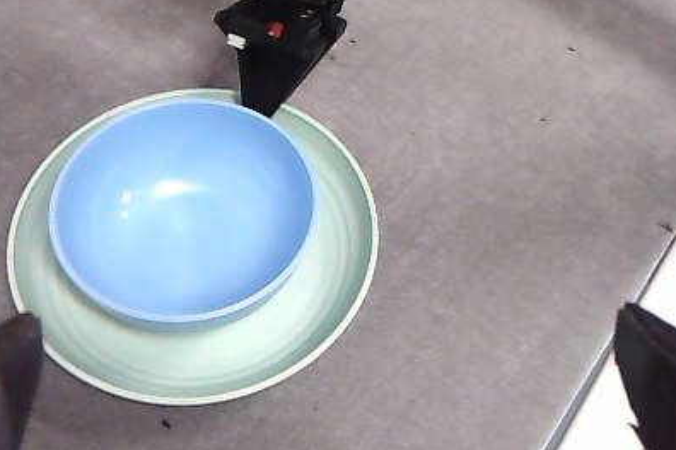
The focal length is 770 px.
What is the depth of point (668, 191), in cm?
50.7
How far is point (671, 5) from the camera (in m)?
0.629
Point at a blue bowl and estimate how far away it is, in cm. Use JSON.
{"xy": [185, 203], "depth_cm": 44.6}
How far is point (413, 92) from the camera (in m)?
0.543
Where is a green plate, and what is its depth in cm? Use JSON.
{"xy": [210, 363], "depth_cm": 38.3}
